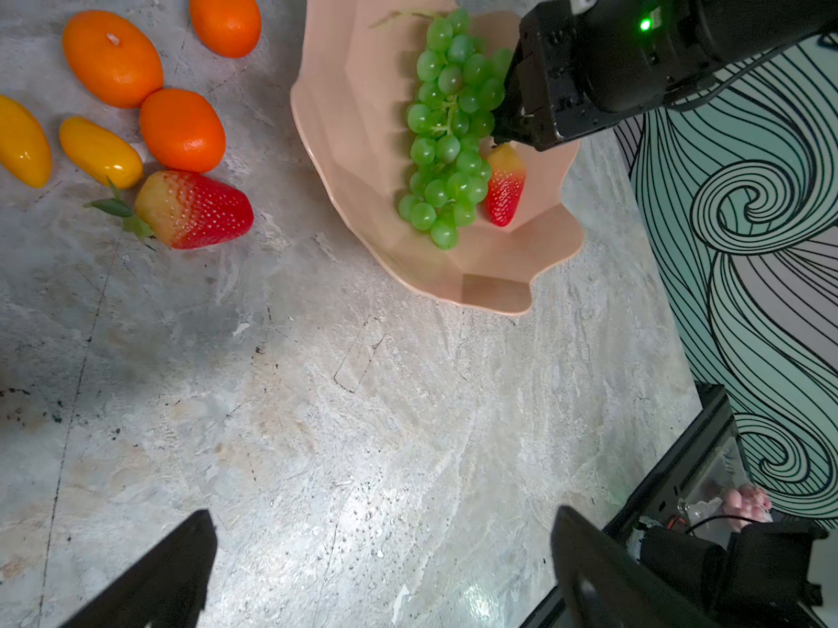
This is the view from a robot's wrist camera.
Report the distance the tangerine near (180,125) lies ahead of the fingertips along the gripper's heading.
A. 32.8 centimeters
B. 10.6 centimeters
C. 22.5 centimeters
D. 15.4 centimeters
D. 15.4 centimeters

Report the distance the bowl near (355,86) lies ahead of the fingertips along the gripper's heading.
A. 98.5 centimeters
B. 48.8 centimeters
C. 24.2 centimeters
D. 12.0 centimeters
C. 24.2 centimeters

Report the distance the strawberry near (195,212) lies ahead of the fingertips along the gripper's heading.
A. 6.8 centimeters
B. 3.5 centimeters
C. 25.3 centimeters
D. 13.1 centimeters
D. 13.1 centimeters

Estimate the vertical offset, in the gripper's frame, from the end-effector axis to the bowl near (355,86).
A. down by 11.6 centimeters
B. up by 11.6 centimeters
B. up by 11.6 centimeters

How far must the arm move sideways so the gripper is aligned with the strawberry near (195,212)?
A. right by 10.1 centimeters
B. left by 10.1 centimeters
B. left by 10.1 centimeters

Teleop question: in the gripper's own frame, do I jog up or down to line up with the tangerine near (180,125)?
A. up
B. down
A. up

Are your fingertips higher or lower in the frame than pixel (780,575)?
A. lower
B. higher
B. higher

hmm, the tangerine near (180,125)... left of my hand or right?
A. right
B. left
B. left

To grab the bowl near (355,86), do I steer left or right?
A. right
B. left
B. left

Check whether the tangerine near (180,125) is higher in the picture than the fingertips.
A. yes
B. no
A. yes

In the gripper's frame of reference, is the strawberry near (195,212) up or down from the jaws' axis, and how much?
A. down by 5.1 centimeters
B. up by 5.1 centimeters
B. up by 5.1 centimeters

